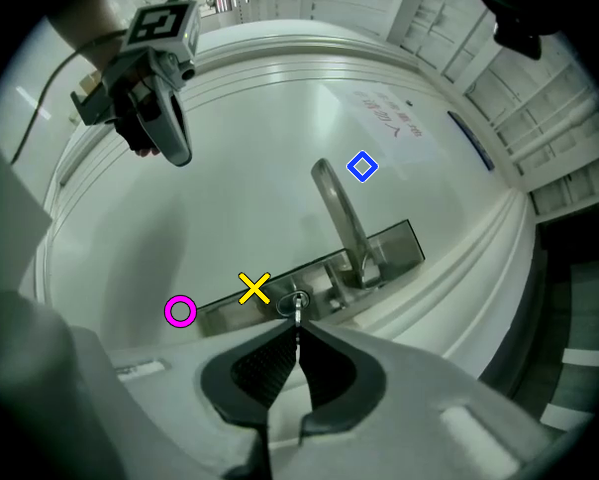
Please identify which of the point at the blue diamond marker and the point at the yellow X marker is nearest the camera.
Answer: The point at the yellow X marker
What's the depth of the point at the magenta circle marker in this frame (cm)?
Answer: 16.0 centimeters
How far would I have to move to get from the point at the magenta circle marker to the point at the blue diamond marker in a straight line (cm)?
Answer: 35.1 centimeters
